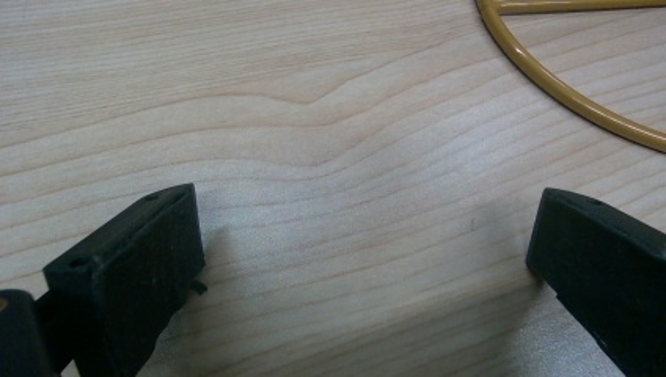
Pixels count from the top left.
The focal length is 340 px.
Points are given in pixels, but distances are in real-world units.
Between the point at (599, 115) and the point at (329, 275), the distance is 136 mm.
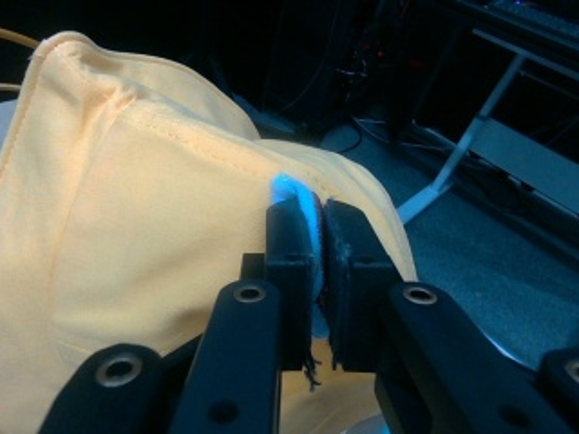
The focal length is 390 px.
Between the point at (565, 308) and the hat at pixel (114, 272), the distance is 1692 mm.
